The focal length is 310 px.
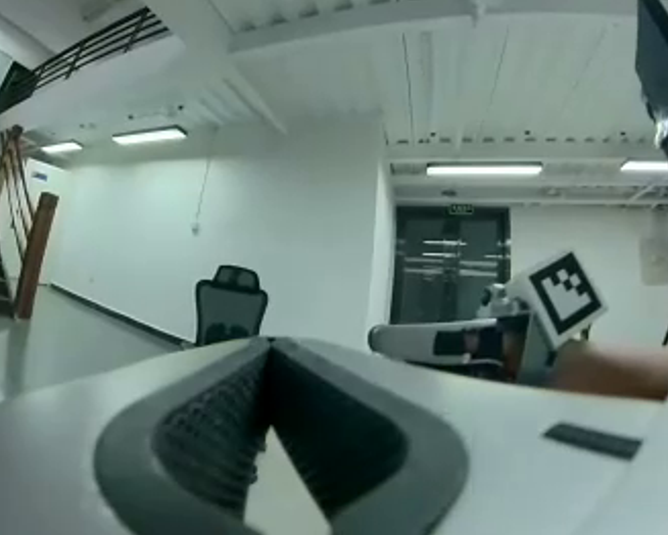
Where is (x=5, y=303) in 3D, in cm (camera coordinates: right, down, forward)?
(-300.4, 56.1, 198.3)

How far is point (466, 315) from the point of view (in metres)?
4.941

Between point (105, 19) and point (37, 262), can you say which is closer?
point (37, 262)

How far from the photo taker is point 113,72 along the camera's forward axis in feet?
6.992

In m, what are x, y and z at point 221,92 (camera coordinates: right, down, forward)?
(-1.057, -1.670, 2.508)

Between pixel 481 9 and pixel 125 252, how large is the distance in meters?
4.241

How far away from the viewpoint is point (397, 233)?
5.273 m

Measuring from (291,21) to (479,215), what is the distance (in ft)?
14.378

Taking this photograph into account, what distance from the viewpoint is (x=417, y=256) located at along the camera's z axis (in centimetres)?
517.6

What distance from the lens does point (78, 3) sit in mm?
3190

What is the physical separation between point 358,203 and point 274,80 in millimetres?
1330

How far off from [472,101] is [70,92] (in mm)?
4390

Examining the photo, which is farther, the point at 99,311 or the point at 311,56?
the point at 99,311

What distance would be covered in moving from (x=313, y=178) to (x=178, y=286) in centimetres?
186.3

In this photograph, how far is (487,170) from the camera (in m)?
2.930

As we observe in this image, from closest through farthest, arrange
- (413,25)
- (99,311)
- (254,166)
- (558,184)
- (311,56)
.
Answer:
(413,25) < (311,56) < (254,166) < (99,311) < (558,184)

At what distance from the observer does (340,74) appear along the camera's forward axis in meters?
2.211

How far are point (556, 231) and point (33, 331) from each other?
22.067ft

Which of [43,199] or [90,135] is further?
[90,135]

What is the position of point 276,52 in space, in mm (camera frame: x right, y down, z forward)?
(-341, -1431, 1704)

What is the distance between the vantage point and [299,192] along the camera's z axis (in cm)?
287.5

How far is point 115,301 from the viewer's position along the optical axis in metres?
3.343

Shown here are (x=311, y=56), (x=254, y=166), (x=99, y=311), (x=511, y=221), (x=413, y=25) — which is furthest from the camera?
(x=511, y=221)
